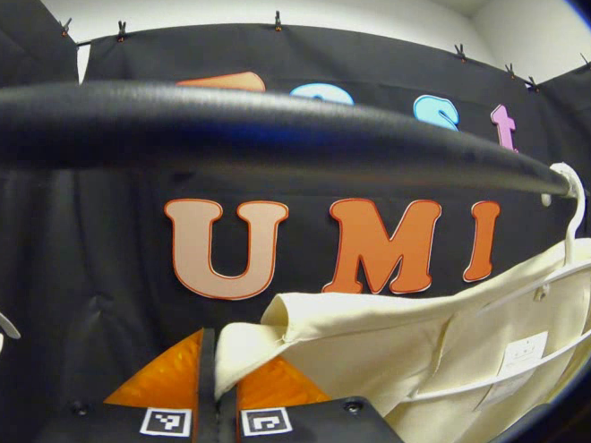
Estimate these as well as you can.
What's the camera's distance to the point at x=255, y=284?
roughly 0.703 meters
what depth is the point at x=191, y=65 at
roughly 0.754 meters
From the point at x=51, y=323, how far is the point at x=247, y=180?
roughly 0.639 meters
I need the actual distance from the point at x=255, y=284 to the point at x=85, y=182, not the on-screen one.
roughly 0.550 meters
